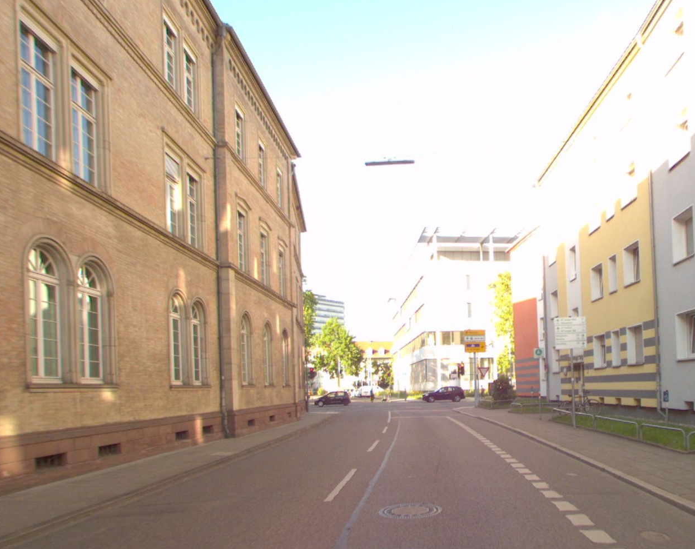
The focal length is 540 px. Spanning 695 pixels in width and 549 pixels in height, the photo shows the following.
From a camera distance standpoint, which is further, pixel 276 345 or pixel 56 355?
pixel 276 345

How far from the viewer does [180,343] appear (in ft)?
54.8

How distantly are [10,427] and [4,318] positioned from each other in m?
1.82

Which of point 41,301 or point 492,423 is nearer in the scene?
point 41,301

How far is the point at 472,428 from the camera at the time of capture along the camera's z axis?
18.6m

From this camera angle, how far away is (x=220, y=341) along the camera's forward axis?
762 inches

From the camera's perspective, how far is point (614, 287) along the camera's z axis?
19.5 m

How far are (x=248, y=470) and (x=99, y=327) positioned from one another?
4794 millimetres

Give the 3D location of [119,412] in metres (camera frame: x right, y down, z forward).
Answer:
(-5.11, 3.18, 12.96)

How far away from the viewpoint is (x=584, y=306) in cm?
2216

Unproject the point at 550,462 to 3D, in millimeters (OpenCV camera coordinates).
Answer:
(3918, 3522, 9541)

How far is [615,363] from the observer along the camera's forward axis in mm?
18870

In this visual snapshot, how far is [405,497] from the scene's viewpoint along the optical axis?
690 cm

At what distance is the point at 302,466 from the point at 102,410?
460 centimetres

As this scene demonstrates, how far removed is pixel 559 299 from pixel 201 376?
55.9 ft

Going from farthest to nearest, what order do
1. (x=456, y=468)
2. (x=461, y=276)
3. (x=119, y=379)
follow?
(x=461, y=276), (x=119, y=379), (x=456, y=468)

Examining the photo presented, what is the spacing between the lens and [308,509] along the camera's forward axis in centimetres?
665

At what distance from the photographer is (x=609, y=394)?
1911 cm

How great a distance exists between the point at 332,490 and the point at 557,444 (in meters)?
6.68

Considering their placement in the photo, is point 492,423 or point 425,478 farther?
point 492,423

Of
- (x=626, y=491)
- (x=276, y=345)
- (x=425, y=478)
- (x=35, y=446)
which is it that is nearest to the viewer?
(x=626, y=491)

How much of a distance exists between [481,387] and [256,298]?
54487 millimetres

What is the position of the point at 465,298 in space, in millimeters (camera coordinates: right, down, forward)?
(16355, 3116, 73196)
